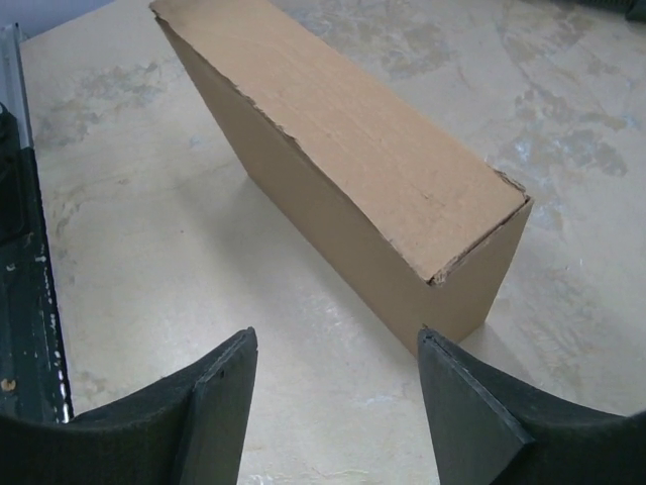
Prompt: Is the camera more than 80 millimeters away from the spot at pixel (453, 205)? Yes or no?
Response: yes

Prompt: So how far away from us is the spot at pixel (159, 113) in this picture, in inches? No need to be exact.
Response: 21 inches

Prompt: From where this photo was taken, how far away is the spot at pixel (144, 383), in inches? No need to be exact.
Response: 15 inches

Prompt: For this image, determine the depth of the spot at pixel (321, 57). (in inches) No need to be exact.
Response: 9 inches

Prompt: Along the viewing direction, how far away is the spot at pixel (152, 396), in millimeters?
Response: 86 millimeters

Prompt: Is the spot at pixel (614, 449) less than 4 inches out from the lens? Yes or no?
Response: yes

